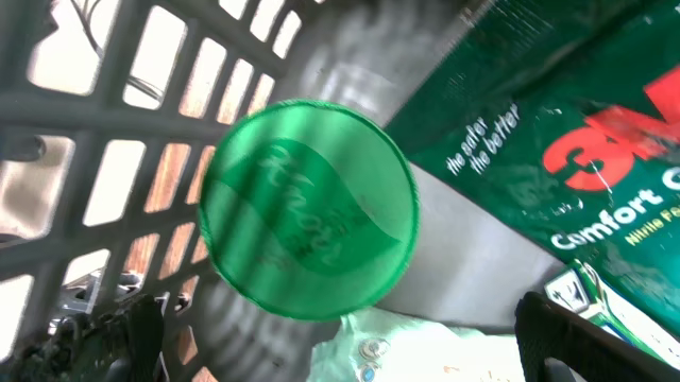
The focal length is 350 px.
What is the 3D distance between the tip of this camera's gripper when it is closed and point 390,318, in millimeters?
82

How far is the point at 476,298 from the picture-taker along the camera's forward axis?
175 mm

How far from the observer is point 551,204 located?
0.160m

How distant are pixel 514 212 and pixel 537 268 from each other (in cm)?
3.0

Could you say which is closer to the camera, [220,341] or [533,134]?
[533,134]

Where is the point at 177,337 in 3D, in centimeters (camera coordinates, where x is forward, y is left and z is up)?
(18.1, 8.6, -7.7)

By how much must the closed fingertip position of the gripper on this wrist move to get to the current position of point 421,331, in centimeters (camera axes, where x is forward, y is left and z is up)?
(7.0, -3.9, -3.4)

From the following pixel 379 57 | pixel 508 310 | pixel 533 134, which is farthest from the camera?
pixel 379 57

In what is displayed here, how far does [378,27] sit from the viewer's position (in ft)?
0.637

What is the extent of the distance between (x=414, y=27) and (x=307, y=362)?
0.651 feet

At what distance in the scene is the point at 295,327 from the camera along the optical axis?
0.633 feet

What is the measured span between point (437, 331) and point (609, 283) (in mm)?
86

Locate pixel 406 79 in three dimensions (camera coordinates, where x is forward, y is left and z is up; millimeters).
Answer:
(195, -37, 64)

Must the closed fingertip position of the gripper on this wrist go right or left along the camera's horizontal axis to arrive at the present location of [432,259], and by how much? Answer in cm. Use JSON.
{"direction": "right", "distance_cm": 4.8}

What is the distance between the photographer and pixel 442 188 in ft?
0.581

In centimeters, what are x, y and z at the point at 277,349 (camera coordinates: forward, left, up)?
(19.4, 3.6, -8.9)

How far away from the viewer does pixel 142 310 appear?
0.280ft

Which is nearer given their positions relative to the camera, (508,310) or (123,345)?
(123,345)

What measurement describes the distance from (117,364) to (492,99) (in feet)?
0.526

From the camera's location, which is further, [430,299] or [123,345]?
[430,299]

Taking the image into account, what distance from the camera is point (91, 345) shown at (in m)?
0.069

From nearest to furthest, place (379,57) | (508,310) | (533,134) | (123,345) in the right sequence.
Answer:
(123,345)
(533,134)
(508,310)
(379,57)

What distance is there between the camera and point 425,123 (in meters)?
0.168

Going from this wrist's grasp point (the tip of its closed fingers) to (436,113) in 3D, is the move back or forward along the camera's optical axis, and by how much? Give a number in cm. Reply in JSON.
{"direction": "forward", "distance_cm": 6.7}

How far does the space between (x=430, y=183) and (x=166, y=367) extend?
16.0 cm

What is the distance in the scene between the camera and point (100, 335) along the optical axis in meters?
0.072

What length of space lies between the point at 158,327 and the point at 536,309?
0.322 feet
